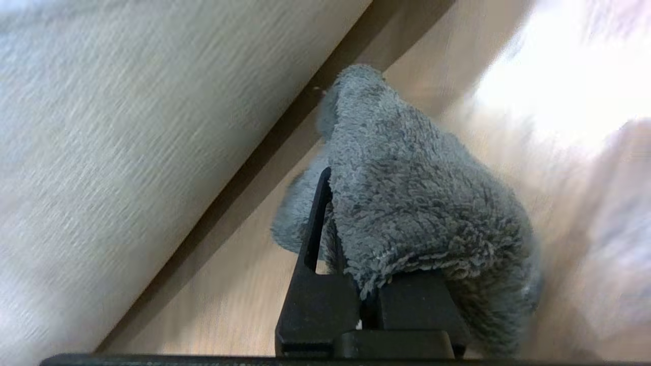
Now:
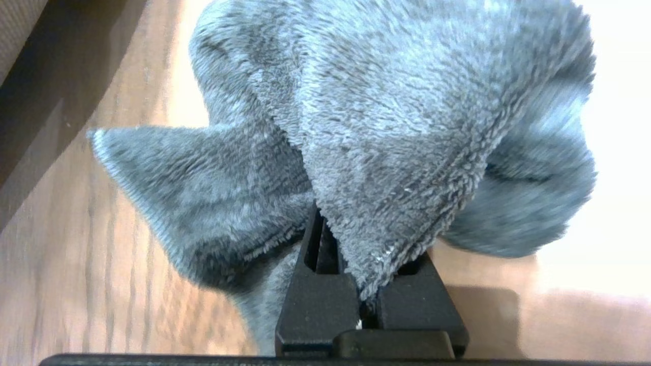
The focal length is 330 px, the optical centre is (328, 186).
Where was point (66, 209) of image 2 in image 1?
[453, 77]
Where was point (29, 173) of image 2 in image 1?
[405, 45]
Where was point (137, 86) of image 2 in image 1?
out of view
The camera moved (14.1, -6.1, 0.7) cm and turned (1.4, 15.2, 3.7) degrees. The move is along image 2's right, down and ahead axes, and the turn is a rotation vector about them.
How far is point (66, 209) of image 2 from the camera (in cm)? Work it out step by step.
In image 1: (453, 77)
Lens distortion: small
With the camera's turn undone = (453, 77) rotated by (-1.4, -15.2, -3.7) degrees = (353, 87)
Shift in x = 353 - 66 = 287 px
Pixels from centre = 353 - 328 = 25 px
Depth = (focal length · move right - pixels from centre · move ahead) / shift = (330 · 14.1 - 25 · 0.7) / 287 = (4653 - 17.5) / 287 = 4635.5 / 287 = 16.2 cm
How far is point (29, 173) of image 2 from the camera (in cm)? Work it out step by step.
In image 1: (405, 45)
Lens distortion: small
With the camera's turn undone = (405, 45) rotated by (-1.4, -15.2, -3.7) degrees = (307, 56)
Shift in x = 307 - 29 = 278 px
Pixels from centre = 307 - 328 = -21 px
Depth = (focal length · move right - pixels from centre · move ahead) / shift = (330 · 14.1 - (-21) · 0.7) / 278 = (4653 - (-14.7)) / 278 = 4667.7 / 278 = 16.8 cm
